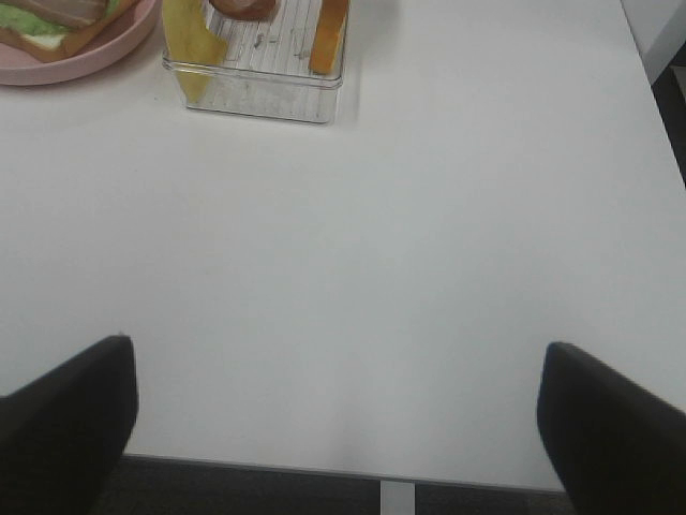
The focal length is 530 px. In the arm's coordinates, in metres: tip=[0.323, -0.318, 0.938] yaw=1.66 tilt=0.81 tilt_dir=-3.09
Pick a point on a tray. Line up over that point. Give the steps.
Tray: at (257, 90)
Spot straight below the gripper: (320, 450)
Offset right in the image ≈ -0.050 m
Offset up in the image ≈ 0.250 m
Image right, in the arm's axes = (cos(yaw), sin(yaw)) = (cos(1.66), sin(1.66)) = (-0.089, 0.996)
Image up, in the arm's axes = (-sin(yaw), cos(yaw)) = (-0.996, -0.089)
Move = offset right × image right + offset up × image up = -0.050 × (-0.089, 0.996) + 0.250 × (-0.996, -0.089) = (-0.245, -0.072) m
New position = tip + move = (0.323, -0.318) + (-0.245, -0.072) = (0.078, -0.390) m
Distance to move = √((-0.245)² + (-0.072)²) = 0.255 m
Lined up before moving (within 0.02 m)? 0.255 ≥ 0.02, so no
